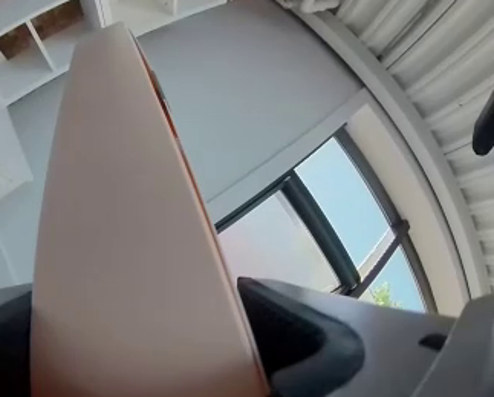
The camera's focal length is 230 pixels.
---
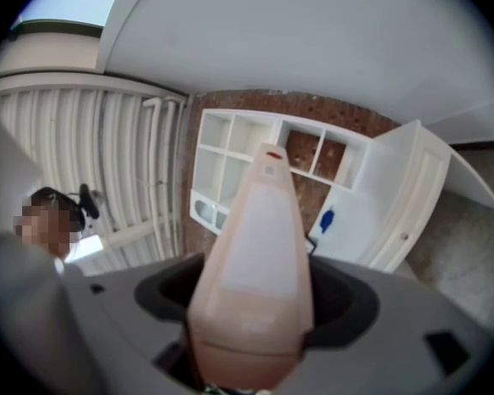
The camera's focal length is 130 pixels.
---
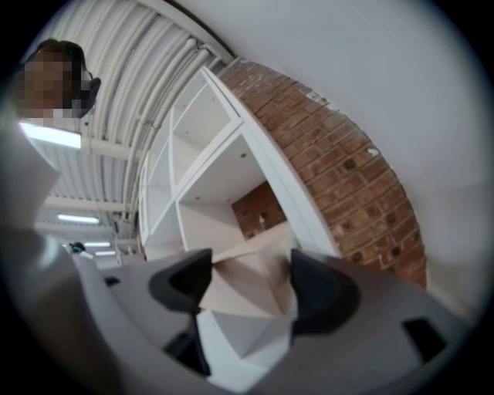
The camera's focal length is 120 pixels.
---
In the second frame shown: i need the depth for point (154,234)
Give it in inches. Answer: 77 inches.
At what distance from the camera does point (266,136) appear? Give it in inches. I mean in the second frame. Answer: 36 inches.
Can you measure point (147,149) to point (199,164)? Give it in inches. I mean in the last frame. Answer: 63 inches.
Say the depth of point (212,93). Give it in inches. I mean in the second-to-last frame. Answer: 44 inches.
